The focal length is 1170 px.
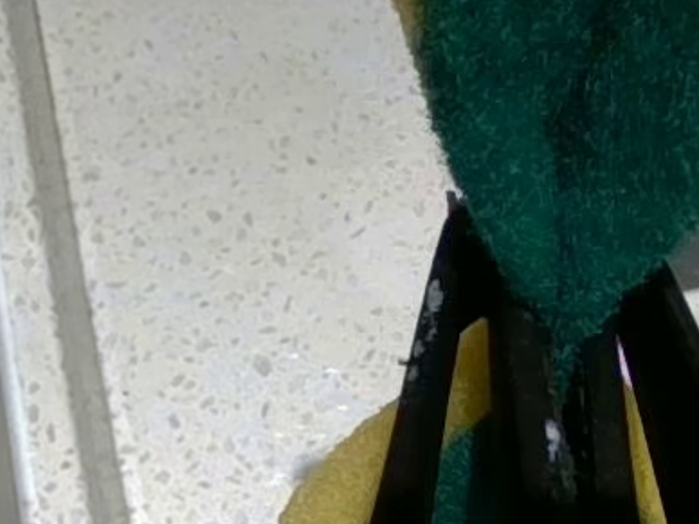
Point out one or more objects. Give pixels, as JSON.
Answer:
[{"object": "sponge", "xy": [618, 27]}]

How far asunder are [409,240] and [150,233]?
0.08 m

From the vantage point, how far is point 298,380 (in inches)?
12.97

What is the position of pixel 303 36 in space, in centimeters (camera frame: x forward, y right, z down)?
(38.3, -1.4, -7.3)

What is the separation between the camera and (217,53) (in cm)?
38.2

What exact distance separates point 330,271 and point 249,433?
0.05m

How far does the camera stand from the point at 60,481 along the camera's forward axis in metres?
0.29

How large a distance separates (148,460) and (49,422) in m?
0.04

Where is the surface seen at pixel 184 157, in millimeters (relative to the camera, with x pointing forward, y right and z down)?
(365, -50, -32)

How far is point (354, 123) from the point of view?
1.202 feet

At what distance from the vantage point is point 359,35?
383 mm

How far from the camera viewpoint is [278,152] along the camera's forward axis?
1.195 feet

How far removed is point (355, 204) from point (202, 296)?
0.173ft

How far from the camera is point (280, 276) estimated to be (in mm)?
344

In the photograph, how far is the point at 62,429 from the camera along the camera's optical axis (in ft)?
0.97
